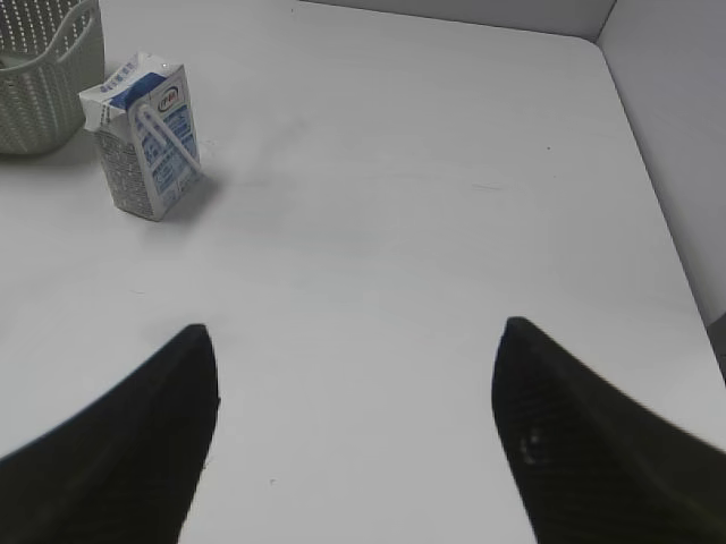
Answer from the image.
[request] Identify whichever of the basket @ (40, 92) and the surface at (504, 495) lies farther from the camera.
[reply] The basket @ (40, 92).
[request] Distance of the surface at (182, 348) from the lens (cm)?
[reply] Approximately 10.4 centimeters.
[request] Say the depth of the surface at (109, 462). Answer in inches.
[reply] Approximately 2.9 inches.
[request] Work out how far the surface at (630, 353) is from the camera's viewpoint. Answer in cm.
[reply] Approximately 40.5 centimeters.
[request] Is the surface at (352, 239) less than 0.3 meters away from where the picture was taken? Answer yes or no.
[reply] No.
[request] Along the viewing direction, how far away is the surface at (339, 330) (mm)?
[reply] Approximately 390 millimeters.
